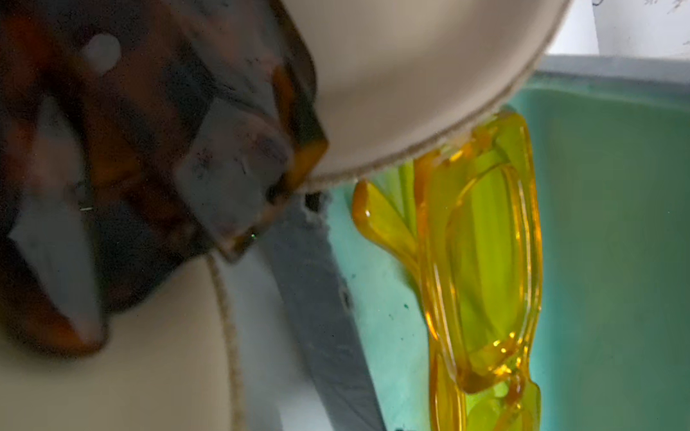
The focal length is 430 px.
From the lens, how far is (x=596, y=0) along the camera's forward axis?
28.7 cm

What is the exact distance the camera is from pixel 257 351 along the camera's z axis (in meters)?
0.091

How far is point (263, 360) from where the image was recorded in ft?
0.304

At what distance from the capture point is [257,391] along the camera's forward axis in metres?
0.092

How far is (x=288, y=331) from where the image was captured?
0.097m
